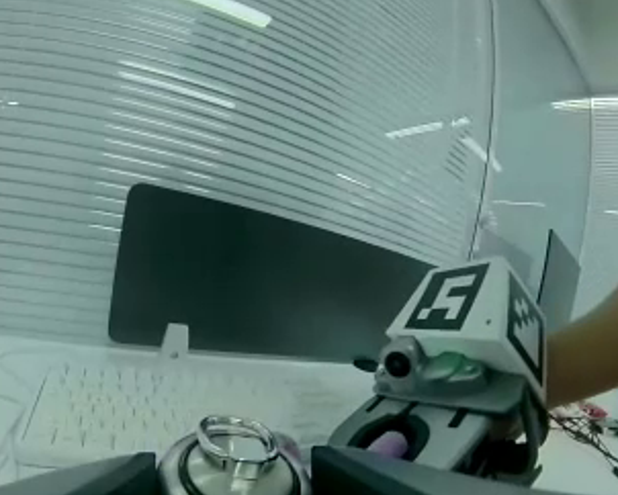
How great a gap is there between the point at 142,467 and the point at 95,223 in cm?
43.5

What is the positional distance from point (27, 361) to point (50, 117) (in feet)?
1.153

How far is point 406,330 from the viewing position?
21.1cm

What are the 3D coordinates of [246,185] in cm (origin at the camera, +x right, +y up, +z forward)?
(-10.3, 10.8, 52.0)

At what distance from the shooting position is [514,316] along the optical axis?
6.60 inches

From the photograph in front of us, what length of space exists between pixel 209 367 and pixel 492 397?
1.301ft

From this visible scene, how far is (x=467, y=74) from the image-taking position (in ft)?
2.784

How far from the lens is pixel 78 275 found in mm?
376

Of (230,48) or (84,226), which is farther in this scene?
(230,48)

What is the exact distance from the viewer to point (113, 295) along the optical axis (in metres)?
0.377

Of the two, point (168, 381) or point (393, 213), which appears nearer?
point (168, 381)

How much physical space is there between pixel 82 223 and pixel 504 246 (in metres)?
1.151

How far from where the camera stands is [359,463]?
0.240 feet

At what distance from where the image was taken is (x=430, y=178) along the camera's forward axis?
776 millimetres

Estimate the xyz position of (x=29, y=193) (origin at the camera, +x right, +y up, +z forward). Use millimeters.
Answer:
(-387, 97, 332)

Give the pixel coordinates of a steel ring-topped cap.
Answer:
(232,493)

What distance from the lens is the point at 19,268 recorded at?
326mm
